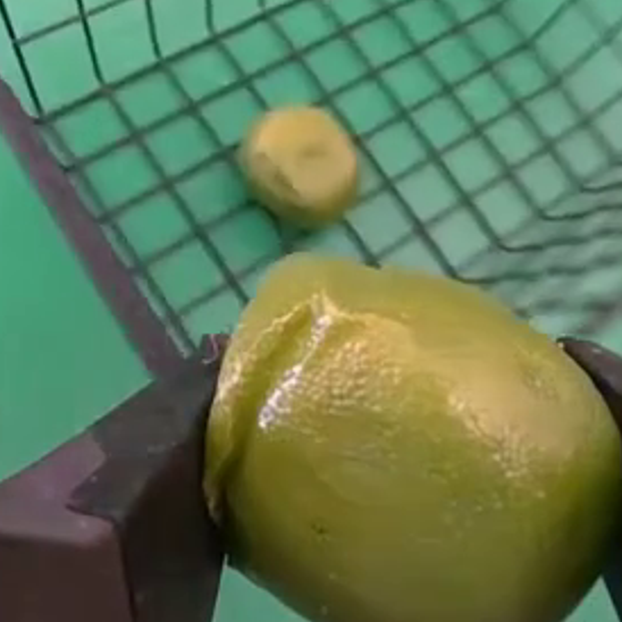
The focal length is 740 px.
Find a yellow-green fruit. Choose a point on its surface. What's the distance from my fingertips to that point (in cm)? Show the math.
Where the fingertips would meet: pixel (403, 370), depth: about 11.0 cm
Yellow-green fruit: pixel (412, 480), depth: about 7.5 cm
Ahead = object depth - fingertip depth = 7.5 - 11.0 = -3.5 cm
Right of the fingertips: about -0.2 cm
Down from the fingertips: about 0.5 cm
Straight-line distance = sqrt(ahead^2 + right^2 + down^2) = sqrt((-3.5)^2 + (-0.2)^2 + 0.5^2) = 3.5 cm
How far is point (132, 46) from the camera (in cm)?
32.8
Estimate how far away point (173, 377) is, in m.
0.090
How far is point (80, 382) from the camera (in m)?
0.279
